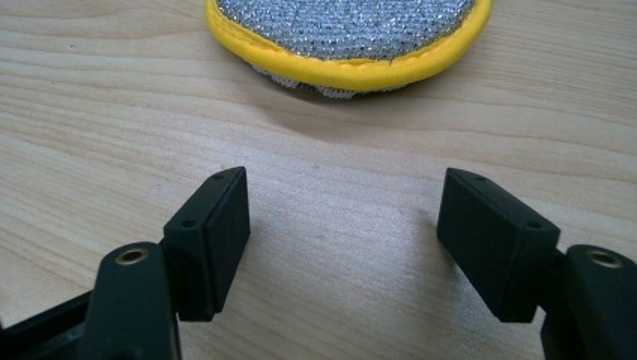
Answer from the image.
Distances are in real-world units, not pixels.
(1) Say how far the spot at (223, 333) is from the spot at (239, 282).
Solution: It comes to 0.015 m.
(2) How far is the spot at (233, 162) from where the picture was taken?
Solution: The spot at (233, 162) sits about 0.122 m away.
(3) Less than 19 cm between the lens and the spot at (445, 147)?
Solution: Yep.
